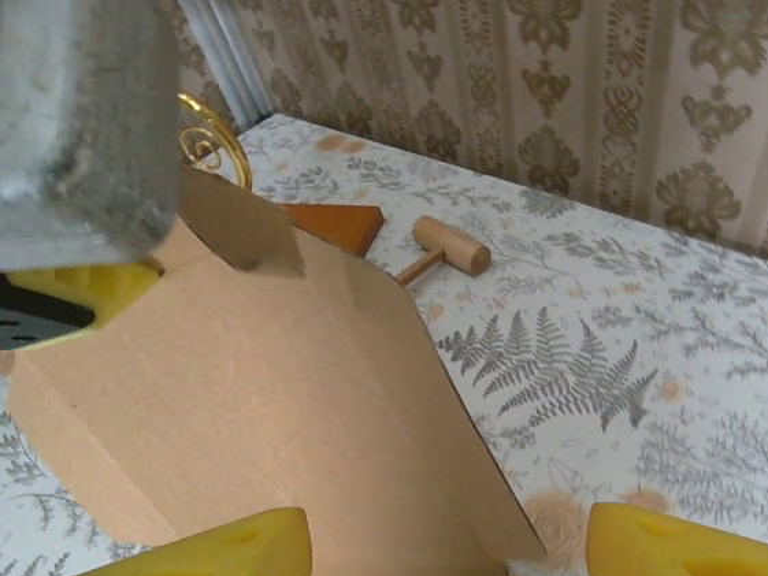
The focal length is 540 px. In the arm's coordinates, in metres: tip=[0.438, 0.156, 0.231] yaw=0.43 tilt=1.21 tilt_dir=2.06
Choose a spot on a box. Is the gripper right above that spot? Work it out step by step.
Box: at (281, 383)
Spot straight below the gripper: below the picture
Offset right in the picture ≈ -0.063 m
Offset up in the picture ≈ 0.075 m
Picture right, in the arm's axes = (cos(yaw), sin(yaw)) = (cos(0.43), sin(0.43)) = (0.909, 0.417)
Picture up, in the arm's axes = (-sin(yaw), cos(yaw)) = (-0.417, 0.909)
Move = offset right × picture right + offset up × picture up = -0.063 × (0.909, 0.417) + 0.075 × (-0.417, 0.909) = (-0.089, 0.042) m
Target = tip + move = (0.438, 0.156) + (-0.089, 0.042) = (0.349, 0.198) m
Distance to move = √((-0.089)² + 0.042²) = 0.098 m
Lined up (within 0.02 m)? 0.098 ≥ 0.02, so no
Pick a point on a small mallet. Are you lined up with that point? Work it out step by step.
Small mallet: at (445, 242)
Spot straight below the gripper: below the picture
Offset right in the picture ≈ -0.025 m
Offset up in the picture ≈ 0.325 m
Picture right, in the arm's axes = (cos(yaw), sin(yaw)) = (cos(0.43), sin(0.43)) = (0.909, 0.417)
Picture up, in the arm's axes = (-sin(yaw), cos(yaw)) = (-0.417, 0.909)
Move = offset right × picture right + offset up × picture up = -0.025 × (0.909, 0.417) + 0.325 × (-0.417, 0.909) = (-0.158, 0.285) m
Target = tip + move = (0.438, 0.156) + (-0.158, 0.285) = (0.280, 0.441) m
Distance to move = √((-0.158)² + 0.285²) = 0.326 m
Lined up (within 0.02 m)? 0.326 ≥ 0.02, so no
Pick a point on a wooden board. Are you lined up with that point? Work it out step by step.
Wooden board: at (348, 226)
Spot straight below the gripper: below the picture
Offset right in the picture ≈ -0.117 m
Offset up in the picture ≈ 0.379 m
Picture right, in the arm's axes = (cos(yaw), sin(yaw)) = (cos(0.43), sin(0.43)) = (0.909, 0.417)
Picture up, in the arm's axes = (-sin(yaw), cos(yaw)) = (-0.417, 0.909)
Move = offset right × picture right + offset up × picture up = -0.117 × (0.909, 0.417) + 0.379 × (-0.417, 0.909) = (-0.264, 0.296) m
Target = tip + move = (0.438, 0.156) + (-0.264, 0.296) = (0.174, 0.452) m
Distance to move = √((-0.264)² + 0.296²) = 0.397 m
Lined up (within 0.02 m)? 0.397 ≥ 0.02, so no
